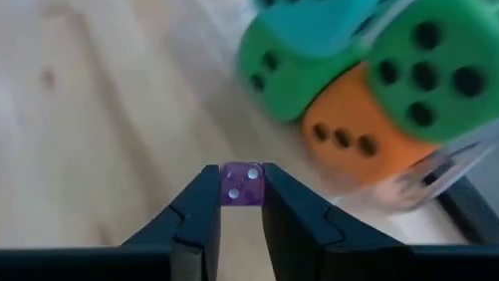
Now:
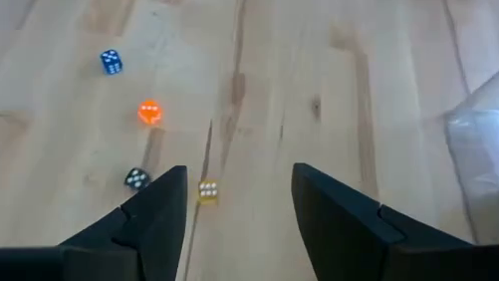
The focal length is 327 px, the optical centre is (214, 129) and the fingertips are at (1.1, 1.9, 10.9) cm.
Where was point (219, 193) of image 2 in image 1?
out of view
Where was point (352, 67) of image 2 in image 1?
[72, 27]
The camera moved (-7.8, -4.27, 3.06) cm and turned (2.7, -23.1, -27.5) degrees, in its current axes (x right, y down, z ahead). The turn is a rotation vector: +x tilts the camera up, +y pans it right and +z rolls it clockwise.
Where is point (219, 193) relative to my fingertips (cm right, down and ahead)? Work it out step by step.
Match in image 1: out of view, so can't triangulate
Estimated depth ~ 23.1 cm
Right of the camera = (x - centre x) * depth / focal length = (219 - 214) * 23.1 / 327 = 0.4 cm
Down from the camera = (y - centre y) * depth / focal length = (193 - 129) * 23.1 / 327 = 4.5 cm
Offset = (right, down, depth) - fingertips = (0.4, 4.5, 23.1) - (1.1, 1.9, 10.9) = (-0.7, 2.6, 12.2) cm
Would the fingertips close on that exact spot? no
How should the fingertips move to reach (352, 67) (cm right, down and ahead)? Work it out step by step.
Match in image 1: (72, 27)
Lens distortion: small
Corrected for the turn = (72, 27) rotated by (-2.7, 23.1, 27.5) degrees = (262, 28)
Shift in x = 262 - 352 = -90 px
Pixels from centre = 262 - 214 = 48 px
Depth = (focal length * move right - pixels from centre * move ahead) / shift = (327 * (-7.8) - 48 * 3.06) / (-90) = (-2550.6 - 146.88) / (-90) = -2697.48 / (-90) = 30.0 cm
Right of the camera = (x - centre x) * depth / focal length = (352 - 214) * 30.0 / 327 = 12.7 cm
Down from the camera = (y - centre y) * depth / focal length = (67 - 129) * 30.0 / 327 = -5.7 cm
Offset = (right, down, depth) - fingertips = (12.7, -5.7, 30.0) - (1.1, 1.9, 10.9) = (11.6, -7.6, 19.1) cm
Would the fingertips close on that exact spot? no
